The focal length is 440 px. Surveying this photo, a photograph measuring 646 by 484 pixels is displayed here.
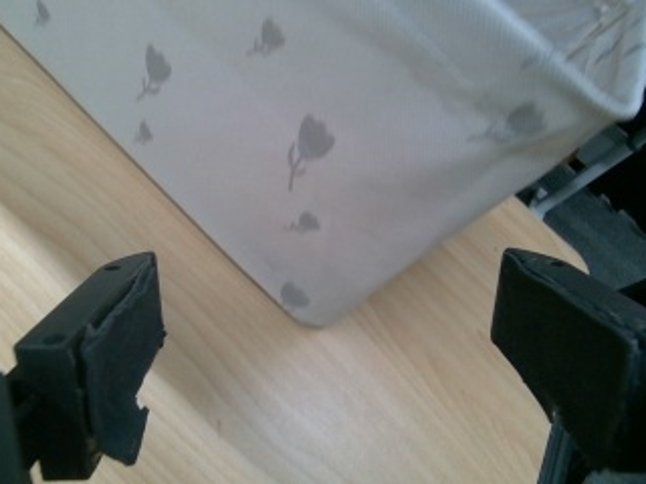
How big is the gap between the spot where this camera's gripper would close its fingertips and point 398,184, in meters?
0.08

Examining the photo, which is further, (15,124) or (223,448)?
(15,124)

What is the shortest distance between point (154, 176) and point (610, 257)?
6.611ft

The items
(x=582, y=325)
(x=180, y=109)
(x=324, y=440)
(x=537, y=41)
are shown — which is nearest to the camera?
(x=582, y=325)

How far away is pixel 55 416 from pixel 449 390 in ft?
0.92

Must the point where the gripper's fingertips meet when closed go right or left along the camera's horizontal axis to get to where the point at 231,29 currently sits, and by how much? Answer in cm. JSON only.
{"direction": "left", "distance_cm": 3.9}

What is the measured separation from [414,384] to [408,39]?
8.56 inches

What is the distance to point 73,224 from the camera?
23.8 centimetres

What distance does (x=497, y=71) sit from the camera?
14.0cm

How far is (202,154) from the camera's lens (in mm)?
230

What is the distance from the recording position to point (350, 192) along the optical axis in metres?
0.19

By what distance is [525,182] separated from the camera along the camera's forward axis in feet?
0.54

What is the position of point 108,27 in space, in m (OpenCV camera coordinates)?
(-0.113, -0.113, 0.221)

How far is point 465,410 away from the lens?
0.981ft

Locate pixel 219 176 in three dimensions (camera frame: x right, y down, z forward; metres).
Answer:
(-0.056, -0.035, 0.232)

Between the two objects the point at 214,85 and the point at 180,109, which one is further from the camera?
the point at 180,109

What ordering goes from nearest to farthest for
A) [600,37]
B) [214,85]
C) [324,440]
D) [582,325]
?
[582,325] < [214,85] < [324,440] < [600,37]

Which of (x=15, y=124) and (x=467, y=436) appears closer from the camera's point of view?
(x=15, y=124)

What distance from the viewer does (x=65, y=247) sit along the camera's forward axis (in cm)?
23.1

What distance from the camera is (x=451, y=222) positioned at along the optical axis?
18.6 centimetres

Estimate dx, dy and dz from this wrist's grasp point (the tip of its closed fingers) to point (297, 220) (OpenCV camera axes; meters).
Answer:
(-0.014, -0.017, 0.107)

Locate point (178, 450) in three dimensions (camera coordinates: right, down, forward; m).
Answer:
(-0.071, 0.102, 0.209)

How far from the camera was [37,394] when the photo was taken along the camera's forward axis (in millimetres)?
60

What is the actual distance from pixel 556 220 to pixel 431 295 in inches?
66.50

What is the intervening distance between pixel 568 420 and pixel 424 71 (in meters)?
0.12

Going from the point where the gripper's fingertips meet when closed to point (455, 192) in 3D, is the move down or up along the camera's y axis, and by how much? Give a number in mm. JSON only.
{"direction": "up", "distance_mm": 26}
